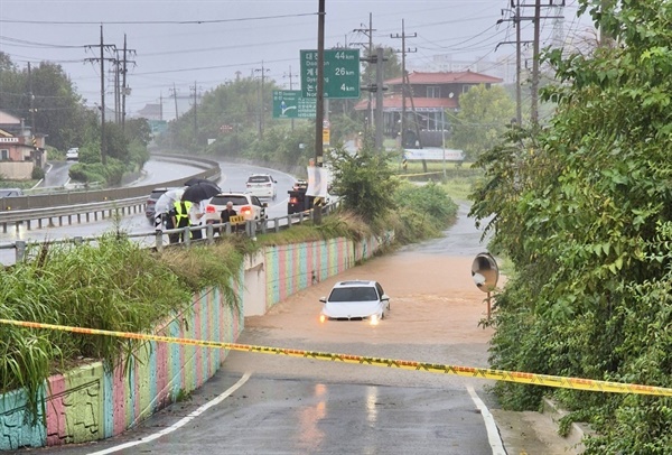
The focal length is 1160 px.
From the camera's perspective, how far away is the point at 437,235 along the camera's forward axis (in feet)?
222

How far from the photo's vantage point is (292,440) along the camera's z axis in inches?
536

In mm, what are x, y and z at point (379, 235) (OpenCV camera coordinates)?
(2009, 391, 54125)

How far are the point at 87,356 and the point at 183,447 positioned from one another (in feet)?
6.86

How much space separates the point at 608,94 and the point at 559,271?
206 centimetres

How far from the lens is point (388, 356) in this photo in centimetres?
2725

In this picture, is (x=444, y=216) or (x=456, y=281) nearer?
(x=456, y=281)

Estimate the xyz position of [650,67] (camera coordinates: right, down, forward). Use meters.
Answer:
(2.91, -1.48, 10.76)

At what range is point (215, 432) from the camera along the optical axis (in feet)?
47.3

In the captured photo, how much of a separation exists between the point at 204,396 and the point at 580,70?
31.9 feet

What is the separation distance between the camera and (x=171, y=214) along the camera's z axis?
29078mm

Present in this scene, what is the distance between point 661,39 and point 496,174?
15.7 m

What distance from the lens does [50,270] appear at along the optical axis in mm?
15375

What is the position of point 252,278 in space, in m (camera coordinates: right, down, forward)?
(-2.41, 1.47, 33.53)

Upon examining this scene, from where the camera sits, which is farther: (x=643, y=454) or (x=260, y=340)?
(x=260, y=340)

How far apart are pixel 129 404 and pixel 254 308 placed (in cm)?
1910

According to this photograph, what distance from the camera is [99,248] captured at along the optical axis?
717 inches

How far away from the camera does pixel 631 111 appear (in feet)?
38.9

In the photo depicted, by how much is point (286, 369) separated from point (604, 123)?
12781 millimetres

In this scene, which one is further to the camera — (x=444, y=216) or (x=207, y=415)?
(x=444, y=216)

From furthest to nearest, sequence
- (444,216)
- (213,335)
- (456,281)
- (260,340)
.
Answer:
1. (444,216)
2. (456,281)
3. (260,340)
4. (213,335)

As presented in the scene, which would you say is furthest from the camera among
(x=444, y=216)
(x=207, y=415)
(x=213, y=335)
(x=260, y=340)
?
(x=444, y=216)

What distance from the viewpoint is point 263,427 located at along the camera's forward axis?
48.5 feet
